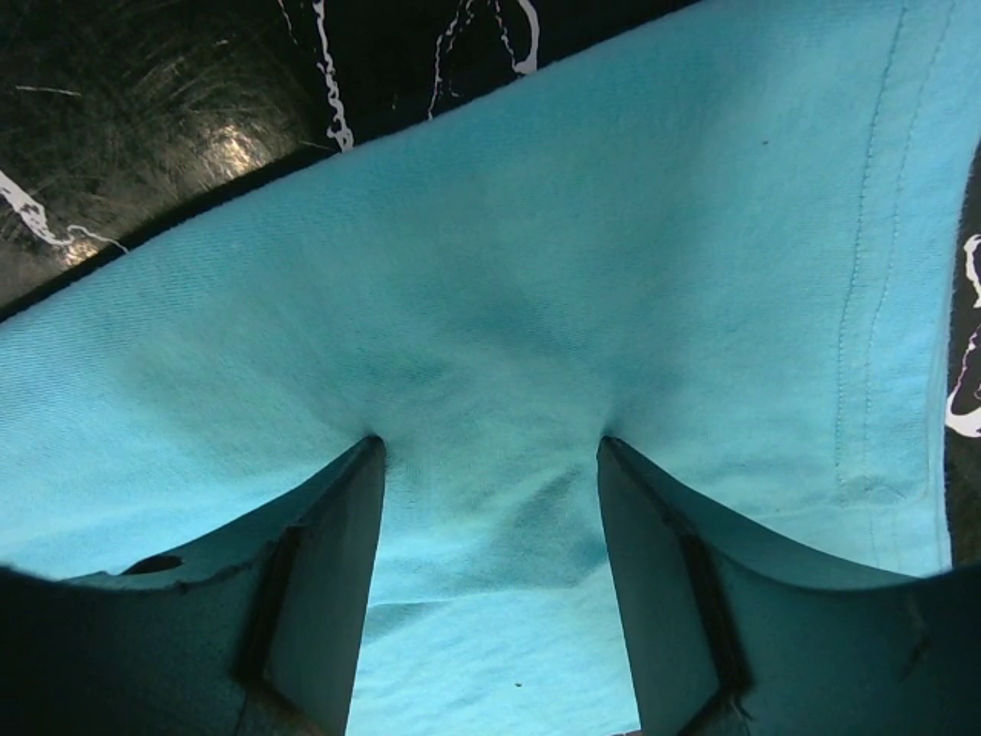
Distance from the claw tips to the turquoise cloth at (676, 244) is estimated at 6.6 centimetres.
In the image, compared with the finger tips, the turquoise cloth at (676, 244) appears higher.
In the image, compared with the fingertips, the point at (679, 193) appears higher.
